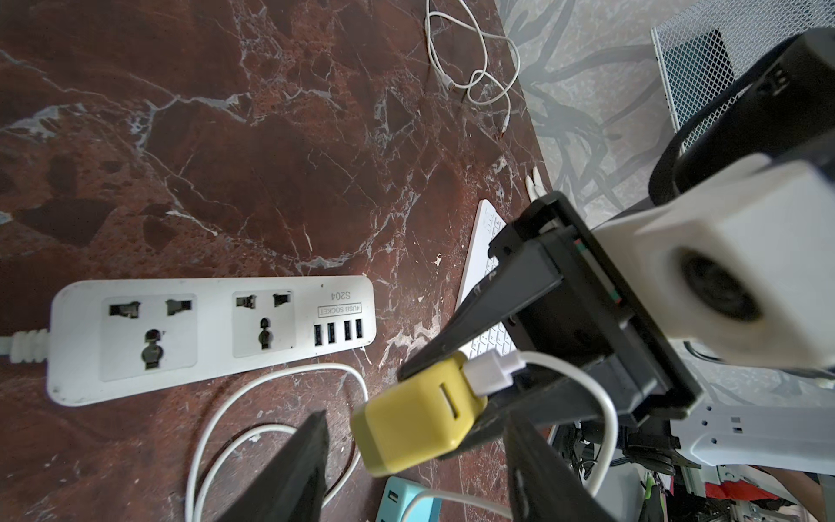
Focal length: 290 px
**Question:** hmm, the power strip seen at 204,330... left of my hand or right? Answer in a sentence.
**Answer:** For alignment with the power strip seen at 204,330, the direction of travel is left.

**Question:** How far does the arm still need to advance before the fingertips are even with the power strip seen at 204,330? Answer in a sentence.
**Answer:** Ignoring sideways offset, the power strip seen at 204,330 is ahead of the fingertips along the tool axis by 5.7 centimetres.

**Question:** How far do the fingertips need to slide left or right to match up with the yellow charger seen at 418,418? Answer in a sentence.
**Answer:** To line the gripper up with the yellow charger seen at 418,418, it needs to move 0.1 centimetres to the right.

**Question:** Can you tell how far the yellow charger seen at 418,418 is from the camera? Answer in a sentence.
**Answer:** The photo places the yellow charger seen at 418,418 at a depth of 10.6 centimetres.

